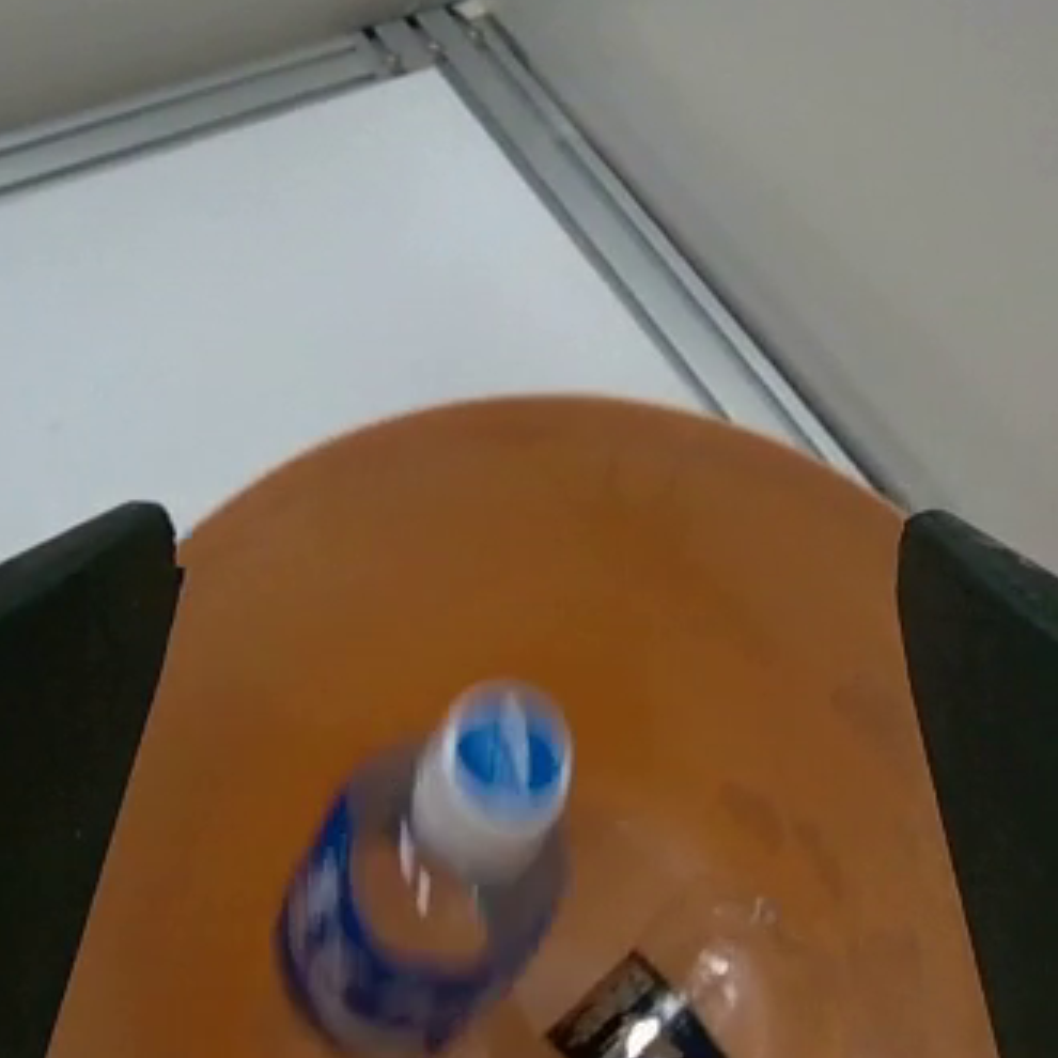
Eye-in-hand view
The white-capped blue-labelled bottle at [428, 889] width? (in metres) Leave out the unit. 0.058
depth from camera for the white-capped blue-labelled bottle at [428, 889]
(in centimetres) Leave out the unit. 27.6
